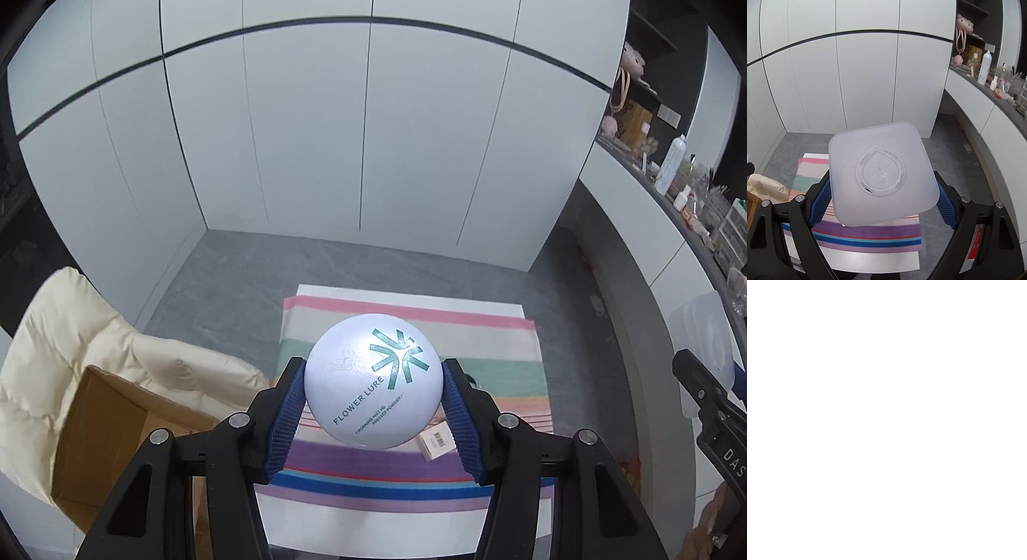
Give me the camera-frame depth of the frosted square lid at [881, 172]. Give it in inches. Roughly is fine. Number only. 4
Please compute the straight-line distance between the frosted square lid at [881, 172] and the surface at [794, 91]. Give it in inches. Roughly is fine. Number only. 55
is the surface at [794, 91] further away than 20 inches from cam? Yes
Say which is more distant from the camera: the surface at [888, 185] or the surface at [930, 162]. surface at [930, 162]
